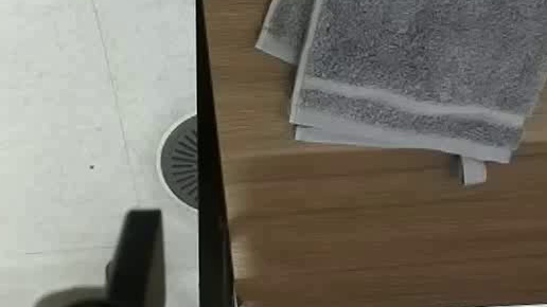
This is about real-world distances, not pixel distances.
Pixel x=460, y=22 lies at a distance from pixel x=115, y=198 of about 110 cm.
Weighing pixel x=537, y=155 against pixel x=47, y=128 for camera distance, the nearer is pixel x=537, y=155.
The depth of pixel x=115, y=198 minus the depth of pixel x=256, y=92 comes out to 95 cm.
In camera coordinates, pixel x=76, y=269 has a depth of 165 cm.
